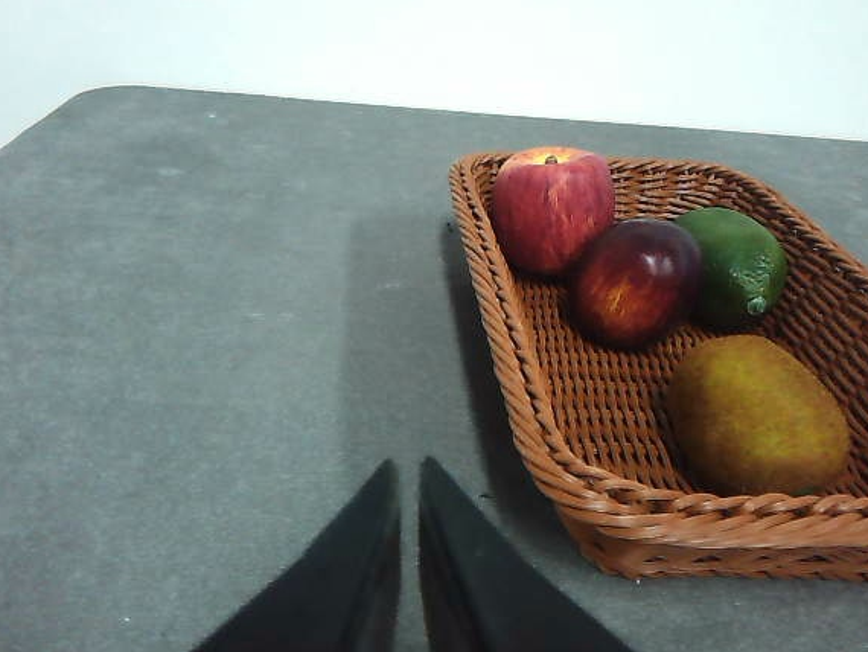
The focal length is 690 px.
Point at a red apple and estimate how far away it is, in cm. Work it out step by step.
Location: (553, 201)
Opposite edges: (552, 147), (552, 274)
Apparent span = 274 - 147 = 127 px
Actual span ≈ 7.2 cm
Depth = focal length × actual span / apparent span = 690 × 7.2 / 127 = 39.1 cm
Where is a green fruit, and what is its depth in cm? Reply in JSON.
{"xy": [745, 265], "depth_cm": 34.5}
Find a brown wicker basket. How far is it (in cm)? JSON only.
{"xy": [590, 427], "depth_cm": 30.0}
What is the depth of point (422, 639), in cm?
21.9
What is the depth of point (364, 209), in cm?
49.3
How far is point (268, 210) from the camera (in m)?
0.48
